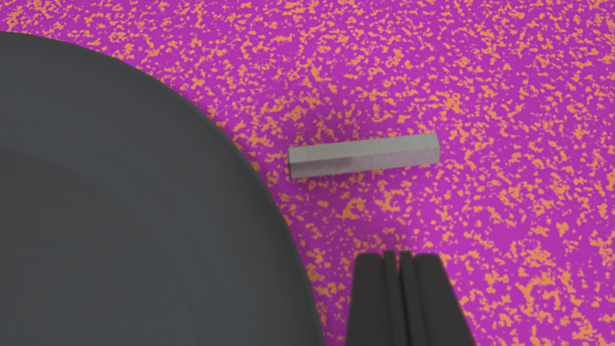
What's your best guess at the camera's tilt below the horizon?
about 60 degrees

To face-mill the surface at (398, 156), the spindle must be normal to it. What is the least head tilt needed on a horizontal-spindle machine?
about 30 degrees

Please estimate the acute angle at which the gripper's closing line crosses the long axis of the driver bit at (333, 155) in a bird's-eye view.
about 7 degrees

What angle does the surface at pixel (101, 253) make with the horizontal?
about 0 degrees

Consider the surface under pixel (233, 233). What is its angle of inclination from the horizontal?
about 31 degrees

